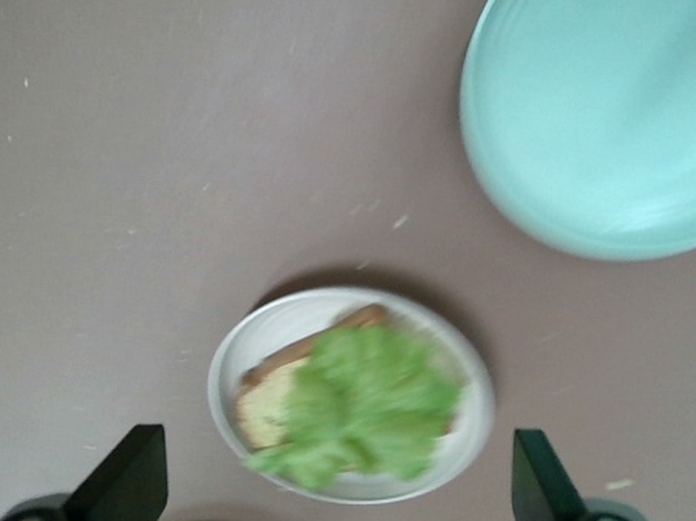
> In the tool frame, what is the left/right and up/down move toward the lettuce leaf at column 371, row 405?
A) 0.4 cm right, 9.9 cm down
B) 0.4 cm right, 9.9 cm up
A
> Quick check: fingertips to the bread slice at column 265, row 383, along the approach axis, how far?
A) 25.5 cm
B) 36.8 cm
A
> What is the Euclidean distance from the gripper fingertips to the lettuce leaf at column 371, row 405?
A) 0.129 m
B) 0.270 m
B
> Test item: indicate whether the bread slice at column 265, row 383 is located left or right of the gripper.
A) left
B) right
A
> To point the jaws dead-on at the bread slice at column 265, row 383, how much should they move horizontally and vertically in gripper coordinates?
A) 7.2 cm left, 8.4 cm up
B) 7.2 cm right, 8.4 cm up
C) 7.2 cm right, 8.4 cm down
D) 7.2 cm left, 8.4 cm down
D
